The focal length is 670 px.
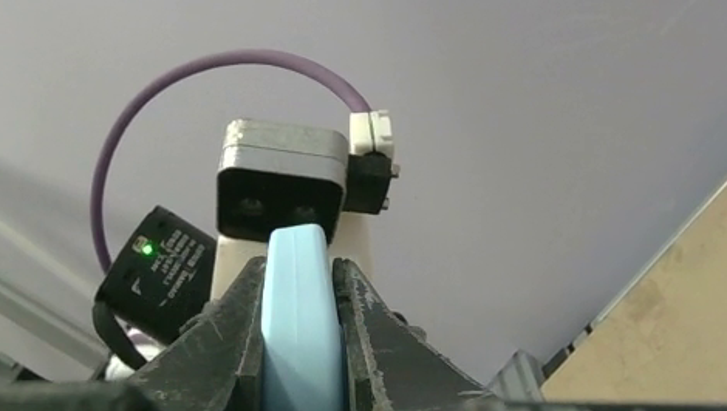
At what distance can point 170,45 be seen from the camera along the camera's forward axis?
0.745m

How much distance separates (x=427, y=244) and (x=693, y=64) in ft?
1.095

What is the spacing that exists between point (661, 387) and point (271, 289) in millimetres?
575

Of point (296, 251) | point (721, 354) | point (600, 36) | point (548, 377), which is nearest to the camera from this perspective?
point (296, 251)

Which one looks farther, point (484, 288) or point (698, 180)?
point (484, 288)

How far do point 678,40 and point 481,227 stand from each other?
0.277 meters

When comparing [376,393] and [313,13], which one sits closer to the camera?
[376,393]

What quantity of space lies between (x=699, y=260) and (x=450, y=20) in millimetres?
334

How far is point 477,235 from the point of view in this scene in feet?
2.568

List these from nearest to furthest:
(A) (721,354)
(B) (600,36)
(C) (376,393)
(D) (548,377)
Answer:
1. (C) (376,393)
2. (A) (721,354)
3. (B) (600,36)
4. (D) (548,377)

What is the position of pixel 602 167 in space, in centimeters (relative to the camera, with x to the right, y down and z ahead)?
(25.6, -4.1, 74.3)

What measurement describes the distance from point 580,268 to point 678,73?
0.233 meters

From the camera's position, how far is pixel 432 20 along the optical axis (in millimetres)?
702

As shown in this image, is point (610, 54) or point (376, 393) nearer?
point (376, 393)

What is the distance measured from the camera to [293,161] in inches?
8.45

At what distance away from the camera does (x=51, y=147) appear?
32.10 inches

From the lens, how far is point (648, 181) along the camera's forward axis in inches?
29.24

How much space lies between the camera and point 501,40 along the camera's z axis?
2.309 ft

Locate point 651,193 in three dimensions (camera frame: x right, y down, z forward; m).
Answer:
(0.309, -0.013, 0.747)

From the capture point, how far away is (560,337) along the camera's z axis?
0.817 metres

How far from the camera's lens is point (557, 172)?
748mm

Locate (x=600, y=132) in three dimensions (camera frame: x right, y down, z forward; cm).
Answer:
(25.0, -7.8, 72.9)

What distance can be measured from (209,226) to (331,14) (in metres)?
0.302
